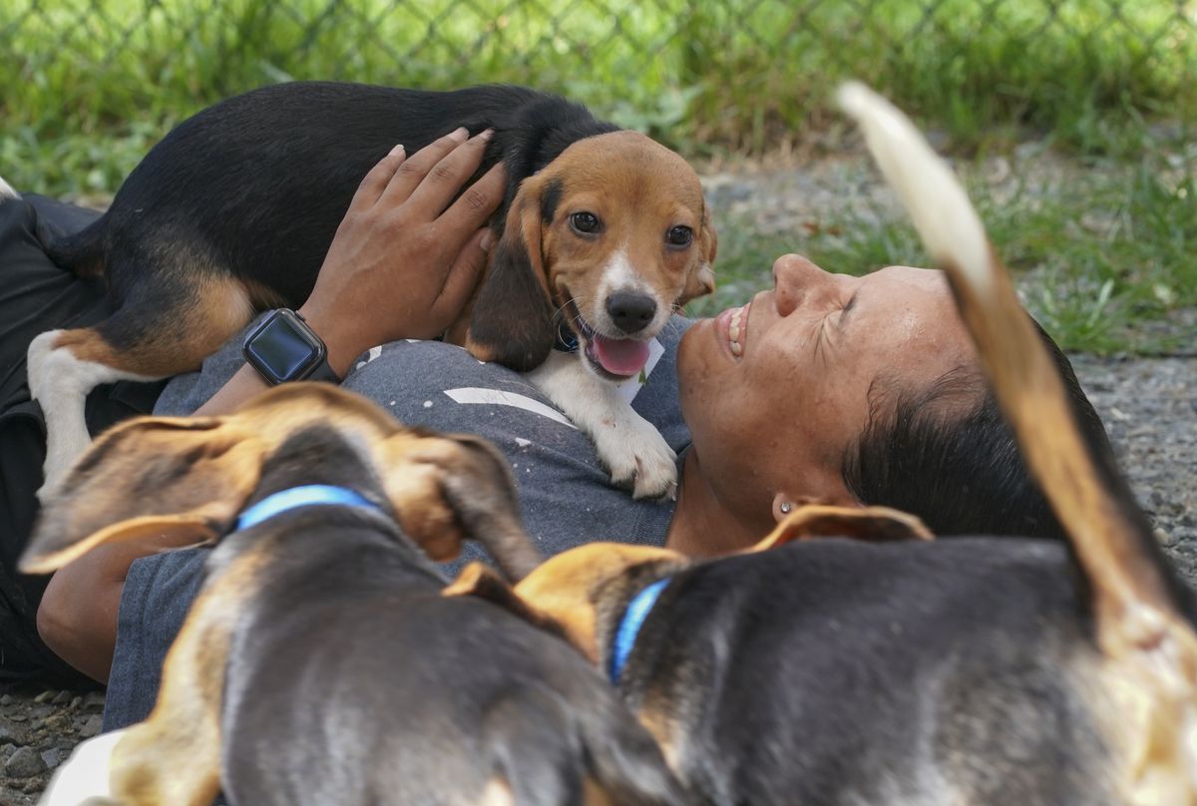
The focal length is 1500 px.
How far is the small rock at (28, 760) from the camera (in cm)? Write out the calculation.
Endpoints: (4, 766), (47, 766)
Physical size ≈ 8.6 cm
Size in pixels = 47 - 4 = 43 px
Depth = focal length × physical size / size in pixels = 1500 × 8.6 / 43 = 300.0 cm
